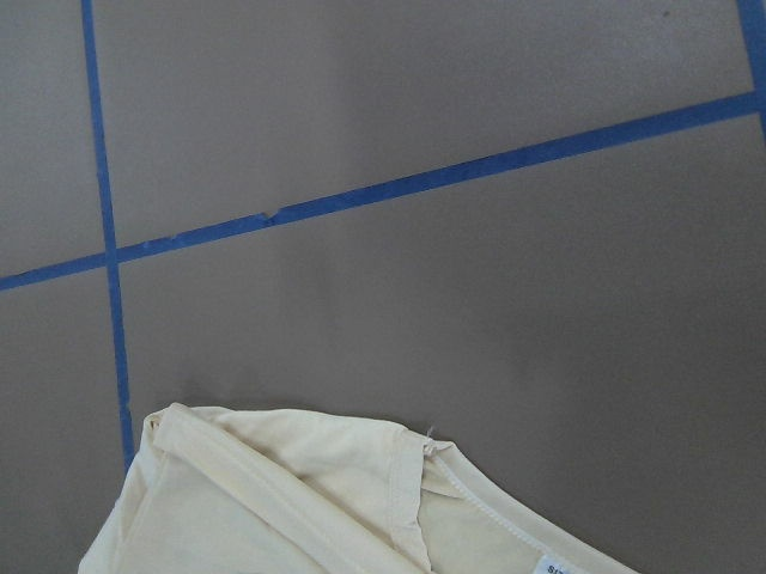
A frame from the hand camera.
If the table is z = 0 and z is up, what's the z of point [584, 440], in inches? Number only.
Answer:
0.0
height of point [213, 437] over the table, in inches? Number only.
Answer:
0.6
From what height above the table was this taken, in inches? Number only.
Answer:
11.3
